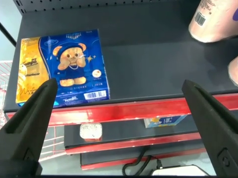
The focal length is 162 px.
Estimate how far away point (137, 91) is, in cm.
31.5
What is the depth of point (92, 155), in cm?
103.2
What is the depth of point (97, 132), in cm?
60.3
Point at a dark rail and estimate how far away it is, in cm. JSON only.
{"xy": [119, 139], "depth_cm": 68.3}
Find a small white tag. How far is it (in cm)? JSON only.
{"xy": [90, 131], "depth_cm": 60.4}
